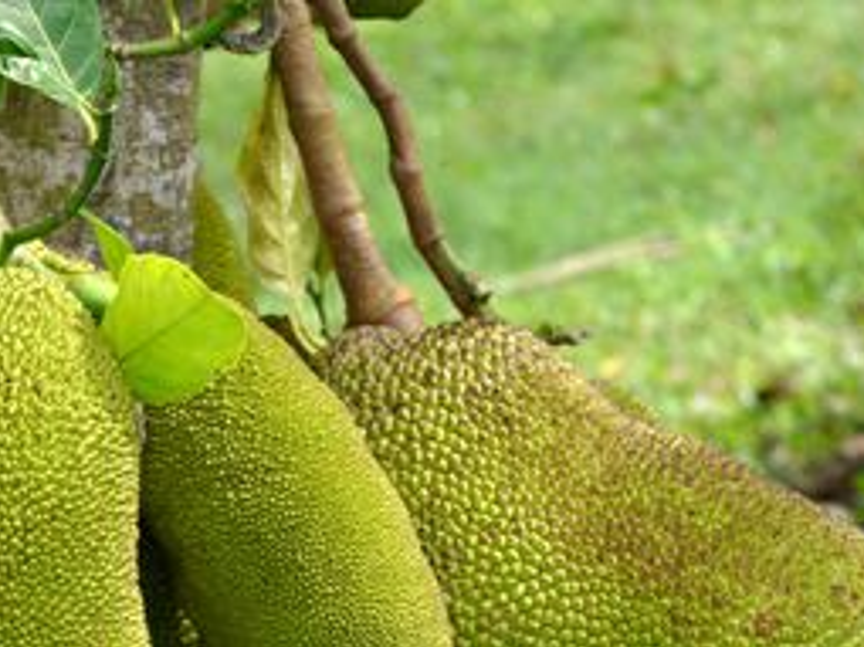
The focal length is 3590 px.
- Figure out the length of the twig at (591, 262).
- 0.22 m.
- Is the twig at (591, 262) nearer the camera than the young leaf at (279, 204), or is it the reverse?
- The young leaf.
